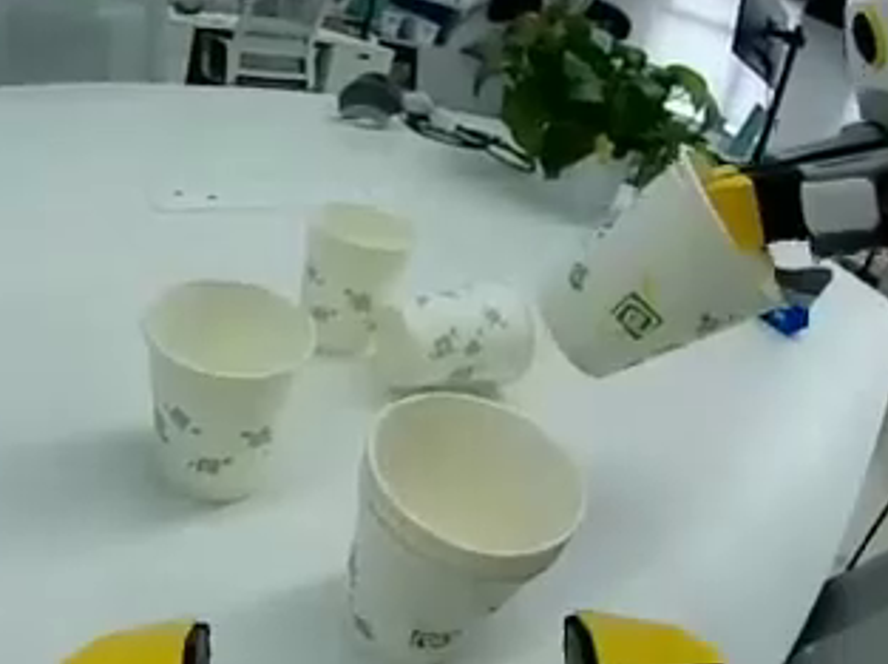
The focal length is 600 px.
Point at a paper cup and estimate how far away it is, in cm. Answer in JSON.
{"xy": [356, 259], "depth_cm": 35.7}
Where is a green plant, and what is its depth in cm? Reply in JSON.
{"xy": [583, 92], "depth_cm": 74.7}
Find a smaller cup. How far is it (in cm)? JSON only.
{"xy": [458, 339], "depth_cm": 36.2}
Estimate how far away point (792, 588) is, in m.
0.30
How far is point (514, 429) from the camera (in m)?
0.22
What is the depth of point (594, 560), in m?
0.29
